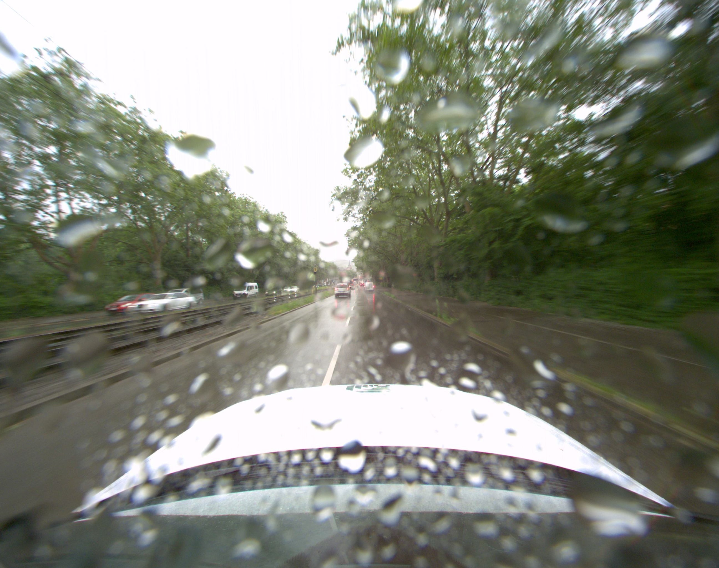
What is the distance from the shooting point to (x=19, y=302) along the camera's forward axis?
17.9 metres

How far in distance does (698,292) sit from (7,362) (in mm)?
14814

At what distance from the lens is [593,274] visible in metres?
8.76

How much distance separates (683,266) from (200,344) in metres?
12.1

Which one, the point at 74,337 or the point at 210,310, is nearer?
the point at 74,337

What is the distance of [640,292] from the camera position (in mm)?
7200

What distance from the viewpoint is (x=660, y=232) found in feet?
24.5

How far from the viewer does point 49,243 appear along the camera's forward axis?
89.1 feet

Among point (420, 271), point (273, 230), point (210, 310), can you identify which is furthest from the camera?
point (273, 230)

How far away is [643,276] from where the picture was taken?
7138 mm

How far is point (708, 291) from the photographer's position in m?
6.11

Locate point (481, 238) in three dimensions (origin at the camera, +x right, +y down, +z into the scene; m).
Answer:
(6.71, -2.50, 15.39)

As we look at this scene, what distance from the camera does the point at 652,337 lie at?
5.77 meters

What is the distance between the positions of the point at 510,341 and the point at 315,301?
61.2 feet

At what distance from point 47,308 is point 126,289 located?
24.9 ft

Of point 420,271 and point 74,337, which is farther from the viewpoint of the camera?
point 420,271

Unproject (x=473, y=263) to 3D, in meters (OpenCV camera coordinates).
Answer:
(7.47, -1.28, 18.37)

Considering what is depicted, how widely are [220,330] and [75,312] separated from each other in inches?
870

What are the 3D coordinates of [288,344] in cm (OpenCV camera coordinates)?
(-193, 156, 682)

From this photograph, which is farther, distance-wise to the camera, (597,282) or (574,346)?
(597,282)

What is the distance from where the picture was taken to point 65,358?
6249mm

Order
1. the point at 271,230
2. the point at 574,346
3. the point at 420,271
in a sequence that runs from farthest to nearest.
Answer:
the point at 271,230
the point at 420,271
the point at 574,346

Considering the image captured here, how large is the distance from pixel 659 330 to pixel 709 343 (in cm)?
131
